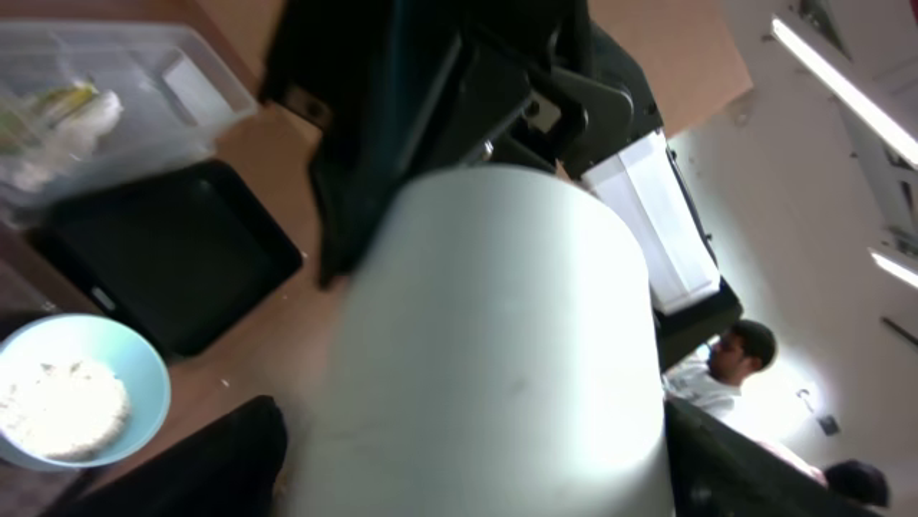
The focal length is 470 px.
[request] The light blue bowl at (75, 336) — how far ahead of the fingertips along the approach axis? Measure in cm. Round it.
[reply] around 24 cm
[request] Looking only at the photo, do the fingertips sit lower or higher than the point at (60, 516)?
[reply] higher
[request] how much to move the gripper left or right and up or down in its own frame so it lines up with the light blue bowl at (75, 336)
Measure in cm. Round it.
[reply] 32 cm left / 15 cm down
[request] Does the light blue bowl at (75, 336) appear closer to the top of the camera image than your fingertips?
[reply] yes
